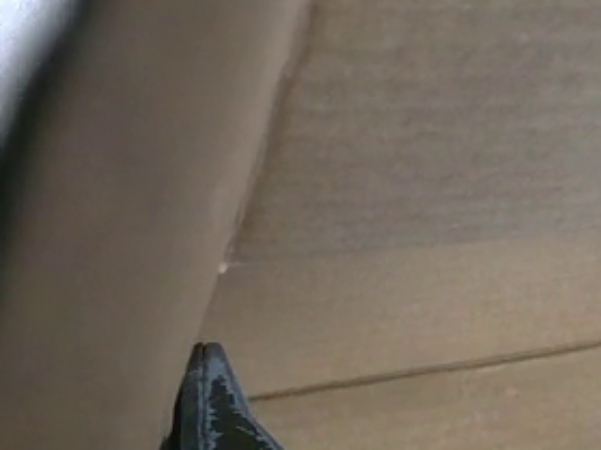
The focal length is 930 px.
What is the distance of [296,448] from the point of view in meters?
0.186

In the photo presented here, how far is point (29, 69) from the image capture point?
207 mm

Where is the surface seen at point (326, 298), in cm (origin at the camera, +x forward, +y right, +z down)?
(18.9, 0.5, 1.5)

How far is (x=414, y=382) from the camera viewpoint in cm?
19.9

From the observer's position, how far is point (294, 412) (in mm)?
192

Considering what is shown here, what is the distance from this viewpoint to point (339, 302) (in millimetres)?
191

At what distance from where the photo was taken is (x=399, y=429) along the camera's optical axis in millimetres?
191

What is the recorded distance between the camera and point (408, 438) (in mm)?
191

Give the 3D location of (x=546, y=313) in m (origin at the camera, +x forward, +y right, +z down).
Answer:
(0.204, 0.052, 0.019)

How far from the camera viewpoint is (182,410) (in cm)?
11.2

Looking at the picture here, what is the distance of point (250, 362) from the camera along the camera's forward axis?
191 mm
